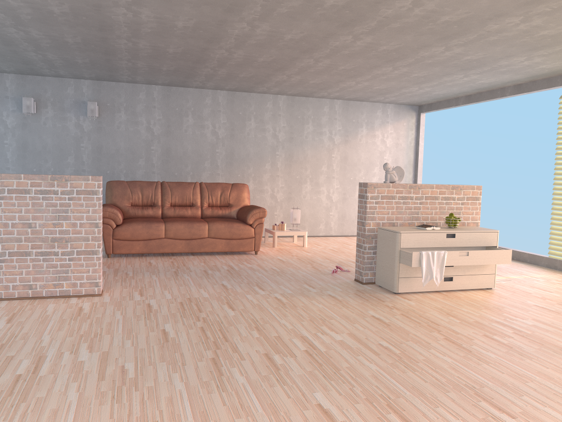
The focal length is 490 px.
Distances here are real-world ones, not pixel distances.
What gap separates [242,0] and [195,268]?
119 inches

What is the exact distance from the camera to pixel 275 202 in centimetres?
853

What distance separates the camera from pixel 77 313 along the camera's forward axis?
3775 millimetres

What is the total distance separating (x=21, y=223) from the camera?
4.07m

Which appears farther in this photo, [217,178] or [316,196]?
[316,196]

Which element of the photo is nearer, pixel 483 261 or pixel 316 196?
pixel 483 261

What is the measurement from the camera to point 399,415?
2315 mm

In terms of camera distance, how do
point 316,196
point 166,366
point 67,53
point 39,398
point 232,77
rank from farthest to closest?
point 316,196, point 232,77, point 67,53, point 166,366, point 39,398

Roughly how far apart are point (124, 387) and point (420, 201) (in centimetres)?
366

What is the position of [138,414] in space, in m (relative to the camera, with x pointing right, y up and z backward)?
(-0.66, -0.94, -2.25)

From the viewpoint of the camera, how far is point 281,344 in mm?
3217

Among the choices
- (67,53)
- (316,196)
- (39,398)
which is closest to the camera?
(39,398)

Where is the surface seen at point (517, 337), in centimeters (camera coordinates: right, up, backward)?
(171, -91, -352)

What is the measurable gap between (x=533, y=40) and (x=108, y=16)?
3.98 m

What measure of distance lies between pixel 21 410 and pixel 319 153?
6.99 metres

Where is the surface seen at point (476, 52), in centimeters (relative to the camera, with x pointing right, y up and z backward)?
(208, 169, -518)

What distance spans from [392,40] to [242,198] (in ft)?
11.0

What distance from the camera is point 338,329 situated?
357cm

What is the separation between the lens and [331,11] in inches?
158

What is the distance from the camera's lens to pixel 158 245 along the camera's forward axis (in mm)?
6289

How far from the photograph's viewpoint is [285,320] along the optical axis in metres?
3.76

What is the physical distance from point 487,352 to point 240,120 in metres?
5.97

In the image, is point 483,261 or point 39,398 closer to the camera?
point 39,398
